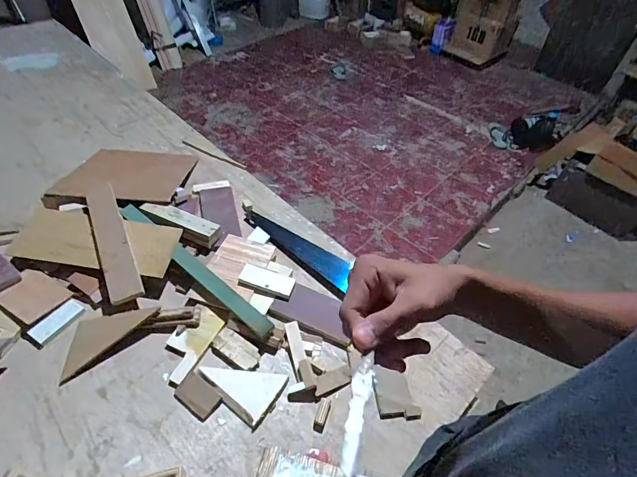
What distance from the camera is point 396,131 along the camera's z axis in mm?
2477

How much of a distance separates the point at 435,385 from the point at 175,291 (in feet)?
1.99

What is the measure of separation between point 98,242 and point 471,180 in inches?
74.84

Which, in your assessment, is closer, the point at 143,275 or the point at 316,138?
the point at 143,275

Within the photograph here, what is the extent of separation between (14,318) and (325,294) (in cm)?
65.6

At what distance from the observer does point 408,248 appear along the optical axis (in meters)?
1.81

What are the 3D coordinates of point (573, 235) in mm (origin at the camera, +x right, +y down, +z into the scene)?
(1350, -14, 2039)

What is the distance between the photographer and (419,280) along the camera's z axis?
318 millimetres

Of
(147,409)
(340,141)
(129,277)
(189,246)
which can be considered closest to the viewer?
(147,409)

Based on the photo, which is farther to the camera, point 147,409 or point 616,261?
point 616,261

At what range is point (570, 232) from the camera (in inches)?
80.83

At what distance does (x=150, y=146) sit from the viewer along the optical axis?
4.190 feet

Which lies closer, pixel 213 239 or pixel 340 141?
pixel 213 239

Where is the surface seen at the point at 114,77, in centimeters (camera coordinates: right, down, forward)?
(-84.8, -66.8, 160.2)

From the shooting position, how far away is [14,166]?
1168mm

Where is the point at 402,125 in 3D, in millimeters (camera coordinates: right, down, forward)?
(552, -747, 2535)

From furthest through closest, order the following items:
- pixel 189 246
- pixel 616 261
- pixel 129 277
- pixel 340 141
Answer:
pixel 340 141 → pixel 616 261 → pixel 189 246 → pixel 129 277

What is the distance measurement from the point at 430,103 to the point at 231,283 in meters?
2.34

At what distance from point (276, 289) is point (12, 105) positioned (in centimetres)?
135.8

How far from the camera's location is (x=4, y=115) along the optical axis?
1.41 metres

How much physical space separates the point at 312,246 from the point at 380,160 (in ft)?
4.54

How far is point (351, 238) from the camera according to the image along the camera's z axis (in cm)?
182.2

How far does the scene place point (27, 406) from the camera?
703 mm
